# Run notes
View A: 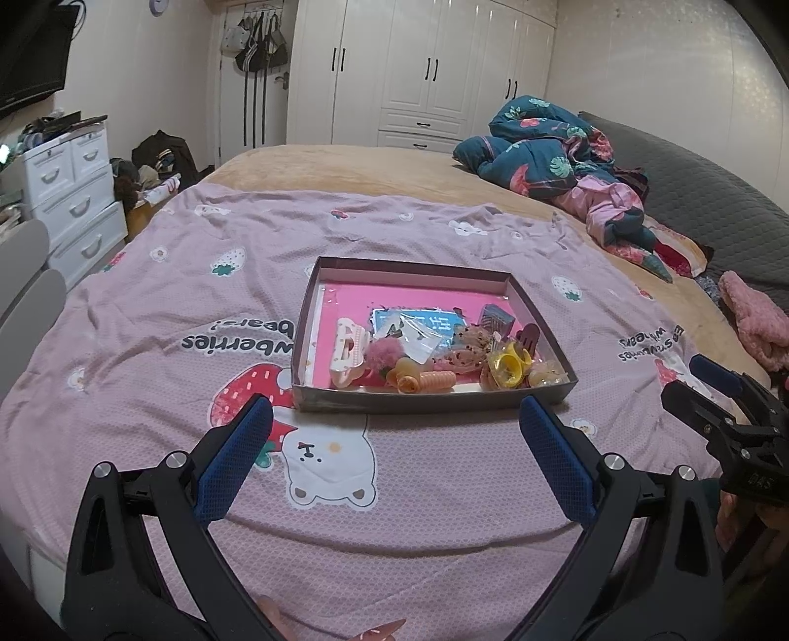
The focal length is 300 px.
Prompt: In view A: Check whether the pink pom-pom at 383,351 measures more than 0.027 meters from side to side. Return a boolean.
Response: true

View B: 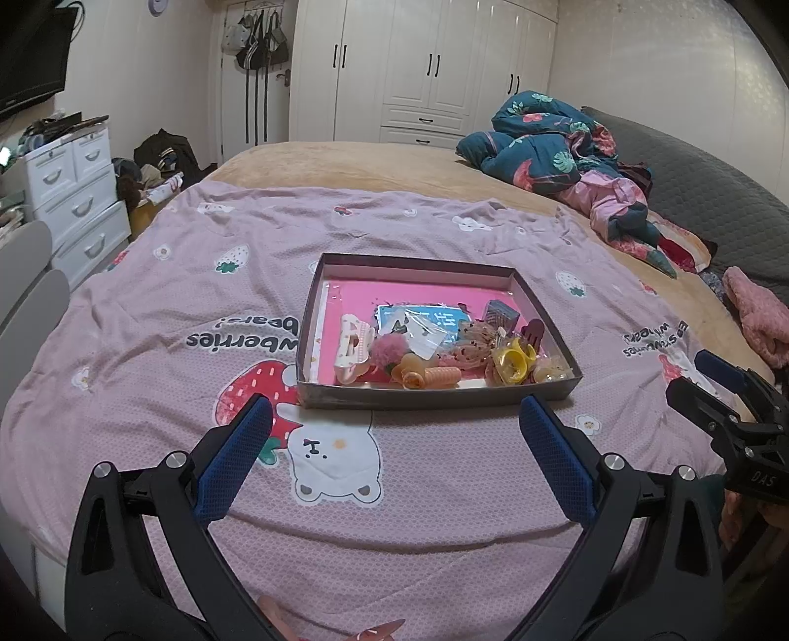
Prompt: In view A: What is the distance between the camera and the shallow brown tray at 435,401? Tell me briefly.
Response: The depth of the shallow brown tray at 435,401 is 0.265 meters.

